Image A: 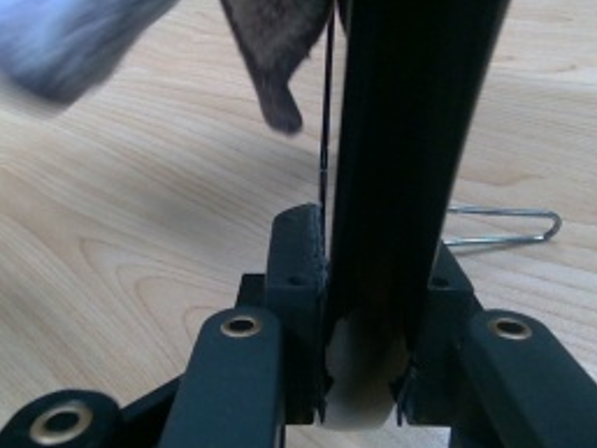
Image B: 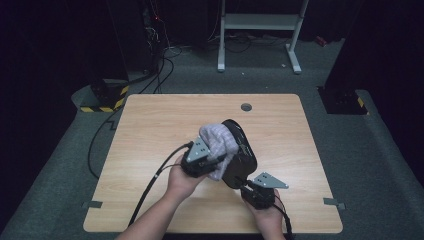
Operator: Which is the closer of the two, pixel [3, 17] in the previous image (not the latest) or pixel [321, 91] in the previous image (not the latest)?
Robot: pixel [3, 17] in the previous image (not the latest)
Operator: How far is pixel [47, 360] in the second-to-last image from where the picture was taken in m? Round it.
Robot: 0.18 m
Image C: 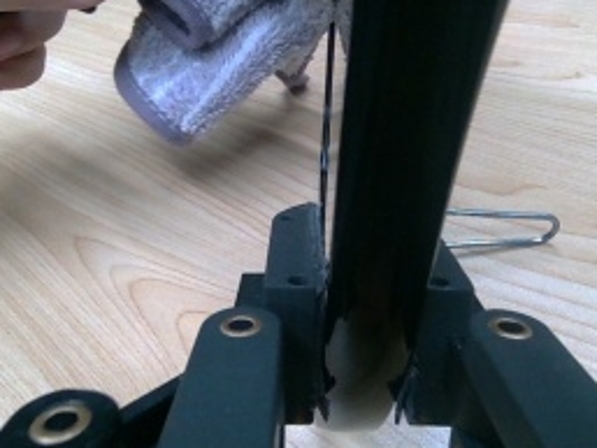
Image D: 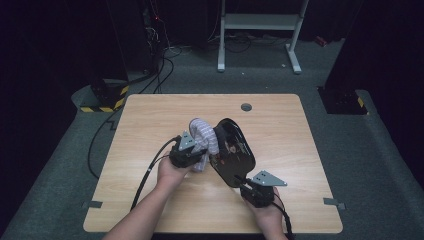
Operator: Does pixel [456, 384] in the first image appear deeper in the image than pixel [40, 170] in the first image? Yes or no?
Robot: no
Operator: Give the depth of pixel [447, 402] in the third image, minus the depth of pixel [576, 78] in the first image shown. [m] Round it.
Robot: -0.17 m
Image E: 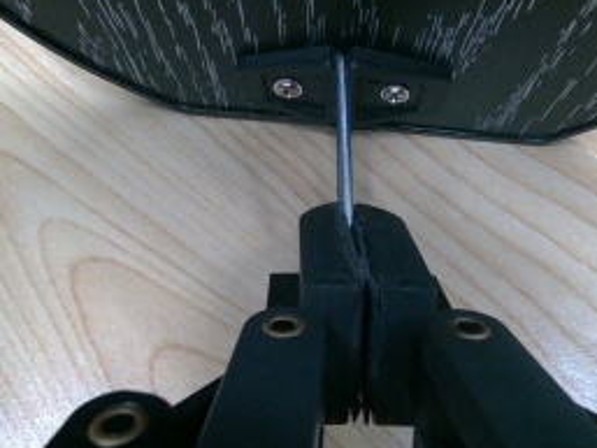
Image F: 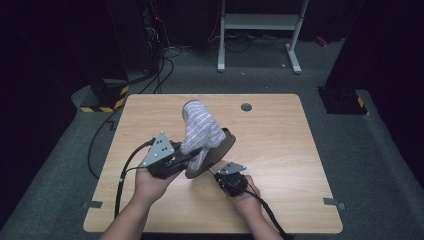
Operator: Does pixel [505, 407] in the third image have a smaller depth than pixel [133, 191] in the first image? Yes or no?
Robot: yes
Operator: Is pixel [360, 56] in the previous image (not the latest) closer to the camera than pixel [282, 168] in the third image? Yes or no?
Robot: yes
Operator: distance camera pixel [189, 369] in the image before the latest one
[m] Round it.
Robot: 0.10 m
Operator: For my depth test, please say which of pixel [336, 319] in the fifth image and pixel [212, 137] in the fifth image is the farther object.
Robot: pixel [212, 137] in the fifth image
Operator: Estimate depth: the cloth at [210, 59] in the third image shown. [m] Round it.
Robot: 0.19 m
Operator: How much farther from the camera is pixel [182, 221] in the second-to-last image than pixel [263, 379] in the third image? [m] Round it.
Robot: 0.06 m
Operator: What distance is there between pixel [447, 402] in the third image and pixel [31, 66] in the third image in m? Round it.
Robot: 0.21 m
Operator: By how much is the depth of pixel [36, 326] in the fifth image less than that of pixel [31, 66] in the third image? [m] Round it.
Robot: 0.10 m
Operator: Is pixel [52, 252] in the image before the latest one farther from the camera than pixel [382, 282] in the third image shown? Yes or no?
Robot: yes
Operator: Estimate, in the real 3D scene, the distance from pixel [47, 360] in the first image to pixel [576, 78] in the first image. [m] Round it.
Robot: 0.27 m
